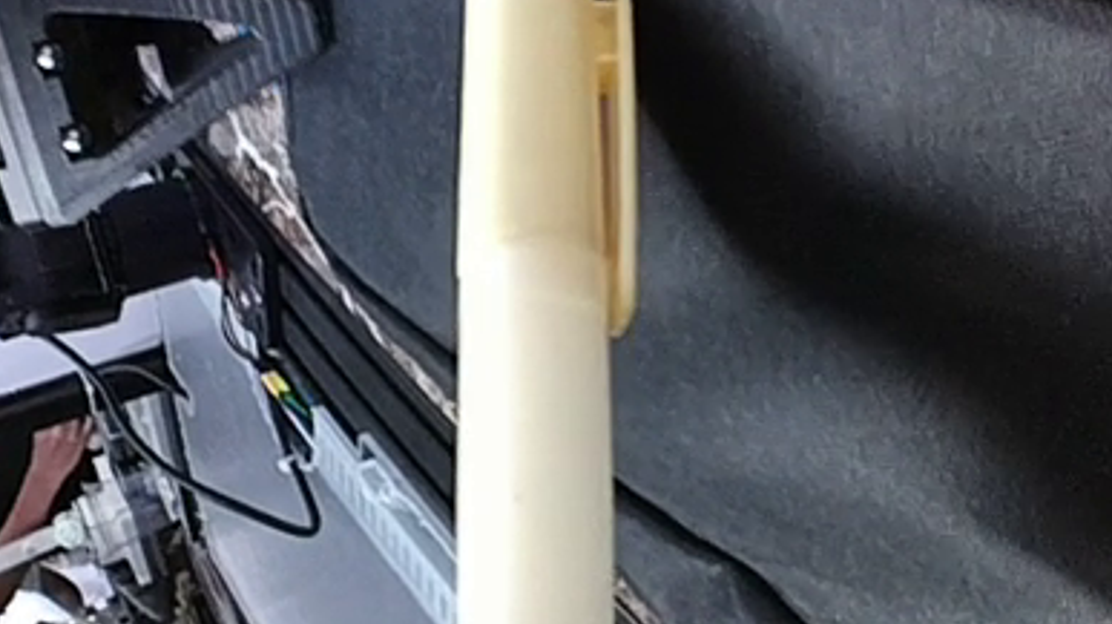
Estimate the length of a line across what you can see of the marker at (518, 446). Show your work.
Physical size ≈ 1.4 cm
Endpoints: (458, 446), (610, 448)
Size in pixels = √((610 - 458)² + (448 - 446)²) = 152 px
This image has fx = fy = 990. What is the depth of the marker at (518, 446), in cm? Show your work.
Depth = focal length · physical size / size in pixels = 990 · 1.4 / 152 = 9.1 cm
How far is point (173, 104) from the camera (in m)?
0.21
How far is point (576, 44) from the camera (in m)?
0.10
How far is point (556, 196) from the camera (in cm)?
9.3
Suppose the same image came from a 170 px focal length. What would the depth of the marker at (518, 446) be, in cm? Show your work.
Depth = focal length · physical size / size in pixels = 170 · 1.4 / 152 = 1.6 cm
